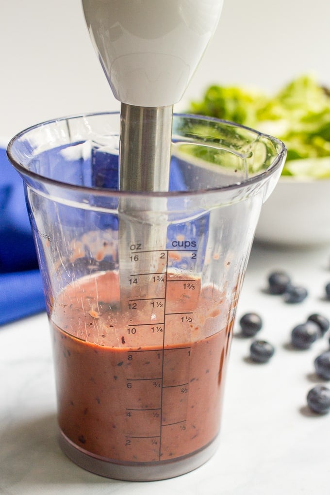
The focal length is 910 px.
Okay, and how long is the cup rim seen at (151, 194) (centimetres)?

11.0 cm

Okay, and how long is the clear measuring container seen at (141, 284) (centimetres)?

15.9 cm

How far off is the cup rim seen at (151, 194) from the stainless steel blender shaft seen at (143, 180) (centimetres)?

4.4 cm

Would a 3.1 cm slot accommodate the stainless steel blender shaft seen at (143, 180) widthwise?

yes

